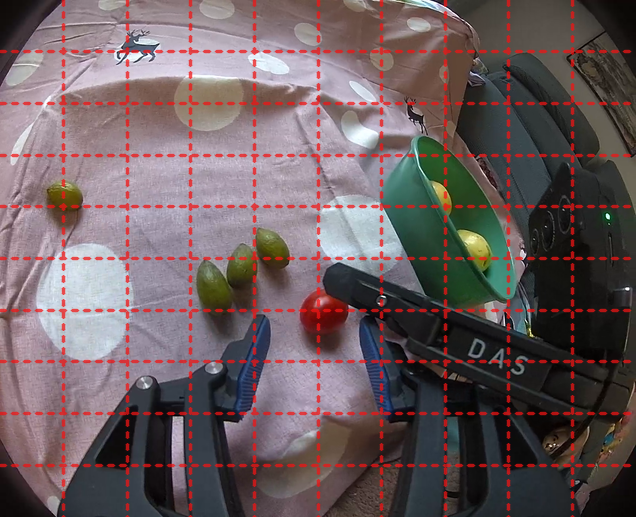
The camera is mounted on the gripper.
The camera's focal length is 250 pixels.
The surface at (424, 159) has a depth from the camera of 10 inches.
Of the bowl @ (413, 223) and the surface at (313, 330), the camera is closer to the surface at (313, 330).
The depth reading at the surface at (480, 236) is 10 inches.
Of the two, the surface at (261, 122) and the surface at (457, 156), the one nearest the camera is the surface at (261, 122).
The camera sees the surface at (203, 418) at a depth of 2 inches.
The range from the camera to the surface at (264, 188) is 7 inches.
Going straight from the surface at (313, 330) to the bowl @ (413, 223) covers 5 inches.
